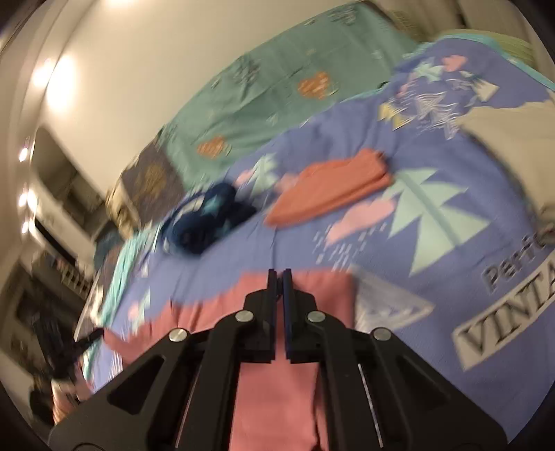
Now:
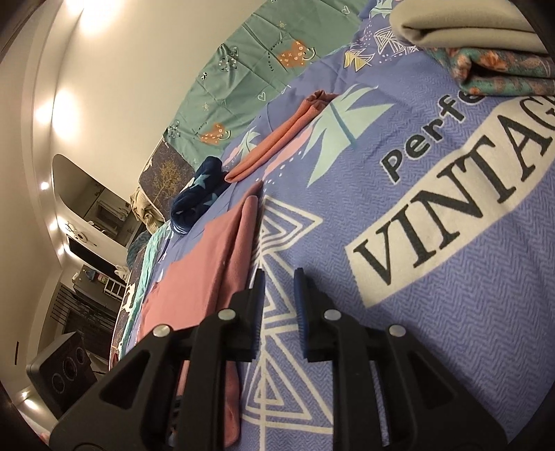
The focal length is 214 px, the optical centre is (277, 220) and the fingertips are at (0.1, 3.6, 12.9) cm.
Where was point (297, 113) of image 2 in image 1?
[370, 175]
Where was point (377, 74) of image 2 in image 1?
[451, 166]
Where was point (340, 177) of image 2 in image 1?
[449, 275]
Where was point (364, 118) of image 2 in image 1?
[465, 225]
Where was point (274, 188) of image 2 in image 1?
[363, 259]
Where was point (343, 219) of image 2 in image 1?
[452, 310]
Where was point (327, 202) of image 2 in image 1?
[438, 294]
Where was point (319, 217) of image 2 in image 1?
[432, 305]
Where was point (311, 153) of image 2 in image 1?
[404, 235]
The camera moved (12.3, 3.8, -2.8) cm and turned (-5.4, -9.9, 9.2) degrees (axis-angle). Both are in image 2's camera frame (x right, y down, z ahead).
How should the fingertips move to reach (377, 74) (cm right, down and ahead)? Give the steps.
In image 1: (451, 166)
Lens distortion: too large to triangulate
Depth by eye ≈ 16.1 cm
Right of the camera ≈ 10.1 cm
Down from the camera ≈ -14.7 cm
Offset = (right, down, depth) − fingertips = (10.1, -14.7, 16.1) − (0.1, 3.6, 12.9) = (10.0, -18.3, 3.2) cm
Would closing now pinch that exact spot? no
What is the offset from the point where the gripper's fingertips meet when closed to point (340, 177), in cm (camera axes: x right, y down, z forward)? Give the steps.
In image 1: (449, 275)
Lens distortion: too large to triangulate
Depth by eye ≈ 13.1 cm
Right of the camera ≈ 4.0 cm
Down from the camera ≈ -2.8 cm
Offset = (right, down, depth) − fingertips = (4.0, -2.8, 13.1) − (0.1, 3.6, 12.9) = (3.9, -6.4, 0.2) cm
Would closing now pinch that exact spot? no
